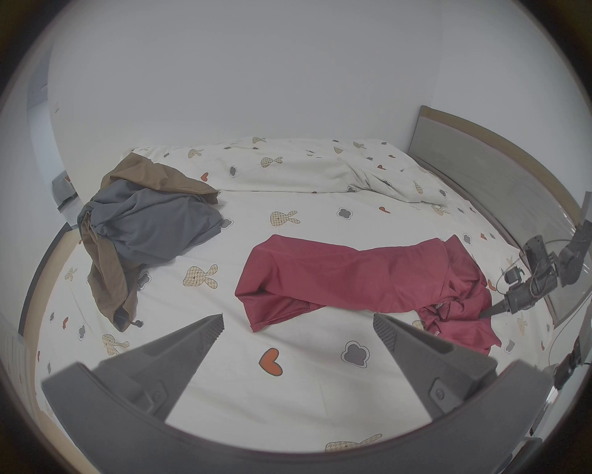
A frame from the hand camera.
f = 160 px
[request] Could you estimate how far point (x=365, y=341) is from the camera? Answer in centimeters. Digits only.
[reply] 22.2
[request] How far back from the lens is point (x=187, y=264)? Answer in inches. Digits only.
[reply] 12.5
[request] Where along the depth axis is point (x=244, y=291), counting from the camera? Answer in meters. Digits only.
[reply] 0.228
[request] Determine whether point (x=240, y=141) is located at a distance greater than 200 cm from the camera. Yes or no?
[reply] No.
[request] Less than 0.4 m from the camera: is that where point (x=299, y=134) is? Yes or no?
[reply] No.
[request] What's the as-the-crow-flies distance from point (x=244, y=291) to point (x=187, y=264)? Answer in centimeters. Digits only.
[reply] 19.0
